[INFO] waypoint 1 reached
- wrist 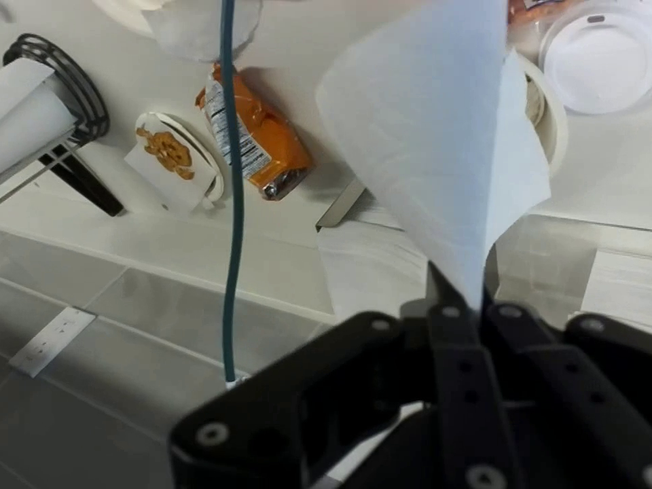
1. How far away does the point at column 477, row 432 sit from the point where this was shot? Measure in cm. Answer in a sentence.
The camera sees the point at column 477, row 432 at a depth of 7.6 cm.
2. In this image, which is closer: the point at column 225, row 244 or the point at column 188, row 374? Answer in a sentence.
Of the point at column 225, row 244 and the point at column 188, row 374, the camera is closer to the point at column 188, row 374.
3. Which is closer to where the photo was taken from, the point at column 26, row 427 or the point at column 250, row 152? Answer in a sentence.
Looking at the point at column 26, row 427 and the point at column 250, row 152, the camera sits closer to the point at column 250, row 152.
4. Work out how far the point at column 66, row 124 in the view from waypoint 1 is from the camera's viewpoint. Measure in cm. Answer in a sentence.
Relative to the camera, the point at column 66, row 124 in the view from waypoint 1 sits at a depth of 74.1 cm.
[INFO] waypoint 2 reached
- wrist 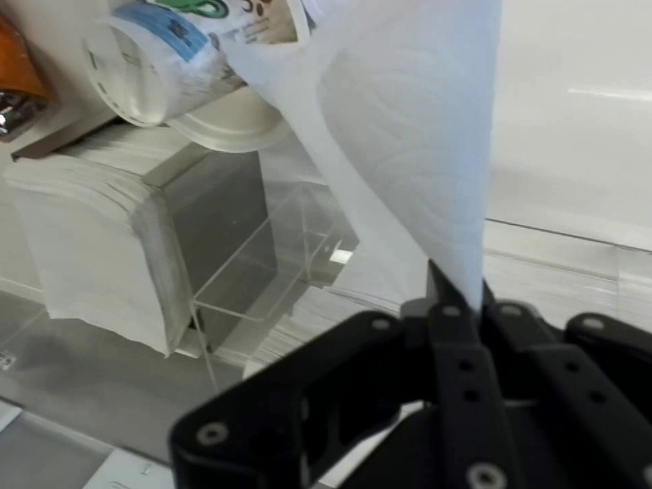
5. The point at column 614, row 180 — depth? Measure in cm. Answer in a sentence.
As far as I can tell, the point at column 614, row 180 is 31.8 cm from the camera.
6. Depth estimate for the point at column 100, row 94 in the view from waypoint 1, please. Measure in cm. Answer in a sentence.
Measured from the camera, the point at column 100, row 94 in the view from waypoint 1 is 74.7 cm away.
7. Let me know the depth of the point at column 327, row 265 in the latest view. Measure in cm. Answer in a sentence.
The picture puts the point at column 327, row 265 in the latest view at a depth of 47.4 cm.
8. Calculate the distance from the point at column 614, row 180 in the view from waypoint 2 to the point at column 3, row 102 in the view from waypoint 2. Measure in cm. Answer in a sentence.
The distance from the point at column 614, row 180 in the view from waypoint 2 to the point at column 3, row 102 in the view from waypoint 2 is 48.6 cm.
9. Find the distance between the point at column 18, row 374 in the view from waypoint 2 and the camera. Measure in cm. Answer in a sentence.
The range from the camera to the point at column 18, row 374 in the view from waypoint 2 is 44.8 cm.
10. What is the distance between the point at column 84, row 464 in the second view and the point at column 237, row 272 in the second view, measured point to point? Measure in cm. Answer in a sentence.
The Euclidean distance from the point at column 84, row 464 in the second view to the point at column 237, row 272 in the second view measures 18.2 cm.
